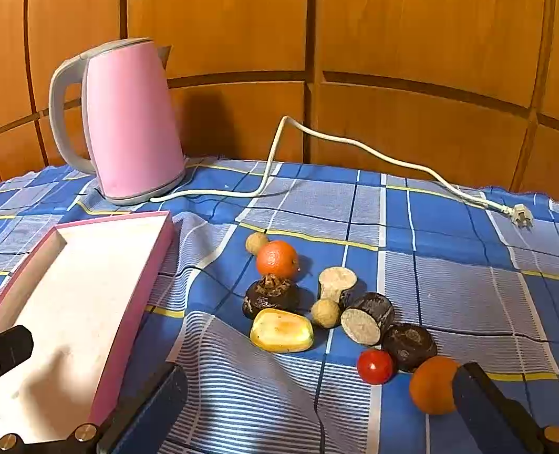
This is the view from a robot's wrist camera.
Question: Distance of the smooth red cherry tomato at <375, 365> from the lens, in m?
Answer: I'd say 0.198 m.

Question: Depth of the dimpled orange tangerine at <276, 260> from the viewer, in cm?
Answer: Estimated at 28.5 cm.

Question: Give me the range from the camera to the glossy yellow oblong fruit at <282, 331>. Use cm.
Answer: I'd estimate 22.3 cm.

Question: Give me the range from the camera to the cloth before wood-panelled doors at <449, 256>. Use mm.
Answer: Its depth is about 330 mm.

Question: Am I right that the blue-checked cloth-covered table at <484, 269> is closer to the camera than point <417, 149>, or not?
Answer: yep

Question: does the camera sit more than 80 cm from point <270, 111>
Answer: nope

